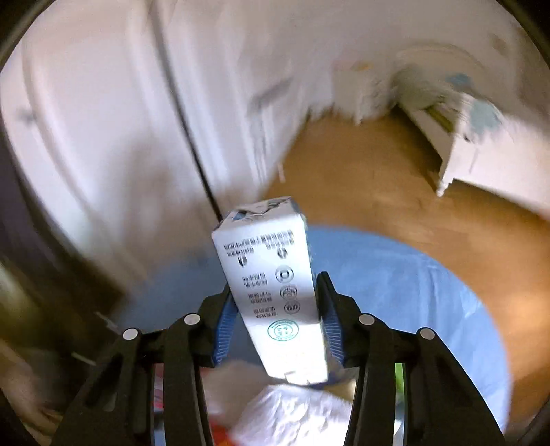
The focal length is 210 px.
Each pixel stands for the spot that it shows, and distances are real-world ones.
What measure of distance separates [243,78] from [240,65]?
0.068 m

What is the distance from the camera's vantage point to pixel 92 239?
334mm

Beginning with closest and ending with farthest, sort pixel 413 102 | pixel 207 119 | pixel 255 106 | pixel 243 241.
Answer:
pixel 243 241 → pixel 207 119 → pixel 255 106 → pixel 413 102

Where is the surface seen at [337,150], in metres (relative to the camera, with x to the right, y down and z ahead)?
(0.473, -0.600, 1.508)

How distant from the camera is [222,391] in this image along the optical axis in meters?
0.153

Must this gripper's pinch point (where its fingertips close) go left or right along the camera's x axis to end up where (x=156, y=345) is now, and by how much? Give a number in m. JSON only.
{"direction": "left", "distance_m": 0.049}

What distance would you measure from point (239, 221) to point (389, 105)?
2673 millimetres

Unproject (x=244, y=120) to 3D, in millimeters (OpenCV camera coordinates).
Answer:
(-134, -470, 834)

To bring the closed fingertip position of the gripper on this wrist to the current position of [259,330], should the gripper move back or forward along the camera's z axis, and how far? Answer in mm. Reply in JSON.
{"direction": "back", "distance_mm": 26}

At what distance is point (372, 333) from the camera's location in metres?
0.066

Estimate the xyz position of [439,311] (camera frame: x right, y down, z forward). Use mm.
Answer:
(183, 93, 171)

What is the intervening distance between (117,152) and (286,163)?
119.3cm

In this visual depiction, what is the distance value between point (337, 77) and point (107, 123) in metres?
2.366

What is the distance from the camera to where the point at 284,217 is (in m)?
0.084

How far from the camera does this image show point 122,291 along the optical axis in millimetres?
433

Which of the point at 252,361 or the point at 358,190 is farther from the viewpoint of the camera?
the point at 358,190

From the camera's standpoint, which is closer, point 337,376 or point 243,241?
point 243,241

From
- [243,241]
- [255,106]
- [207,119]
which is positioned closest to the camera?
[243,241]

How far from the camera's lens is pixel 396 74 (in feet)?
6.175

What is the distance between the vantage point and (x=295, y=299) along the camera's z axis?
9.6cm

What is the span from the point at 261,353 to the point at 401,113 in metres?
2.997

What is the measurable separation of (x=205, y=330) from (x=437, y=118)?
181.3 cm

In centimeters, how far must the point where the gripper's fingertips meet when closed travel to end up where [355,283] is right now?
12.3

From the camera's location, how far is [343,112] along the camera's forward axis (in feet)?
6.822

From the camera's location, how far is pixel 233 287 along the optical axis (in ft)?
0.308

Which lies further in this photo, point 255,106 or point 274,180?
point 274,180

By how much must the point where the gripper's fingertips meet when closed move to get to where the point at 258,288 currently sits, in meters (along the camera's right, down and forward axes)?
(-0.009, -0.010, -0.036)
